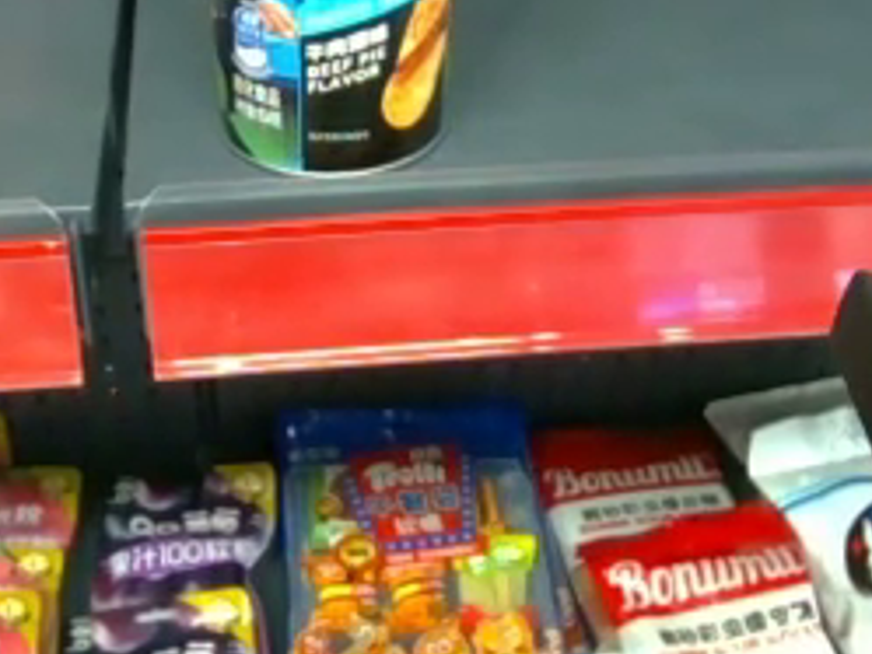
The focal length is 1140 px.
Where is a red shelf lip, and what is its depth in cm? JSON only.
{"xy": [600, 274], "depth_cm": 30.0}
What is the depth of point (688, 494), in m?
0.707
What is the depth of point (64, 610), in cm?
67.9
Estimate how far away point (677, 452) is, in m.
0.742
